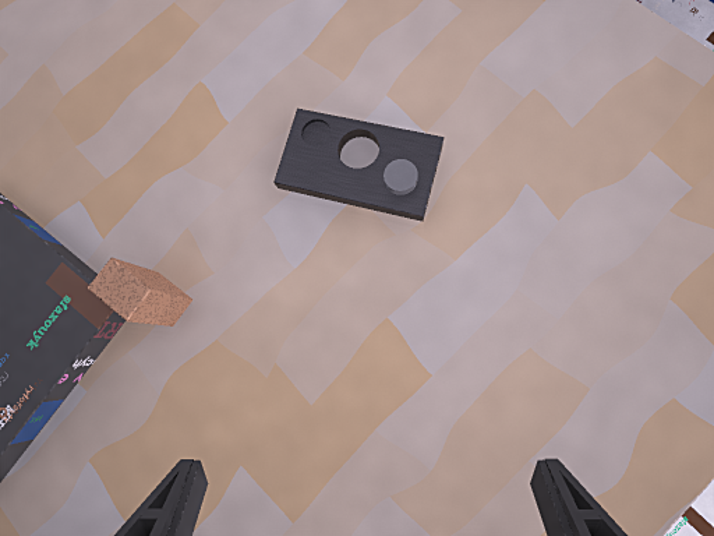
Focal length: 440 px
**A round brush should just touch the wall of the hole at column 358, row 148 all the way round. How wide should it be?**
3 cm.

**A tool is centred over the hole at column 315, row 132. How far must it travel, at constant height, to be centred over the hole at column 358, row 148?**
3 cm.

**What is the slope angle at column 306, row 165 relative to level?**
0°.

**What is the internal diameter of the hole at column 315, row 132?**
2 cm.

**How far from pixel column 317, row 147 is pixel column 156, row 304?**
15 cm.

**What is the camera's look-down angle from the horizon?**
77°.

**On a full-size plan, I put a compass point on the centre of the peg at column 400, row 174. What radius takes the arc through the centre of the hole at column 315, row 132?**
7 cm.

